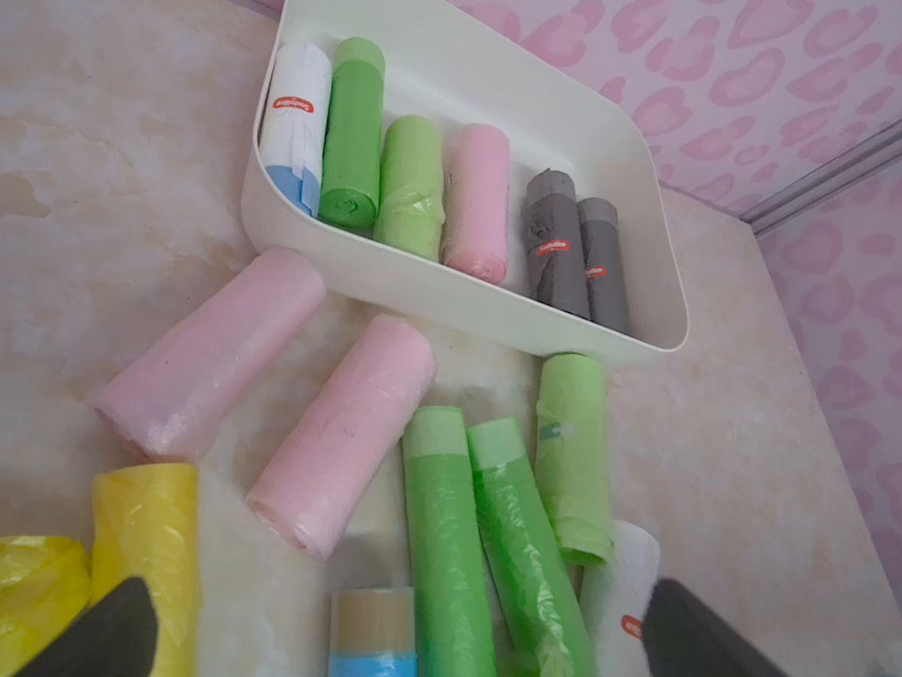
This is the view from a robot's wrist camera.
To end up at the yellow roll at [148, 498], should the pale green roll at [411, 171] be nudged left or right?
Options: right | left
=> left
So in this frame, is the gripper off to the left or the right of the pink roll at [307, 492]?
Options: right | left
=> right
Down or up in the picture: which way must the yellow roll at [148, 498] go to end up at the pale green roll at [411, 171]?
Options: up | down
=> up
Camera-relative depth: does the yellow roll at [148, 498] move closer or farther to get to the pale green roll at [411, 171]?
Options: farther | closer
=> farther
Is the pink roll at [307, 492] located up or down from the pale green roll at [411, 171], as seen in the picture?
Options: down | up
=> down
When the pale green roll at [411, 171] is the comparison point, does the pink roll at [307, 492] sit closer to the camera or farther from it?
Options: closer | farther
=> closer
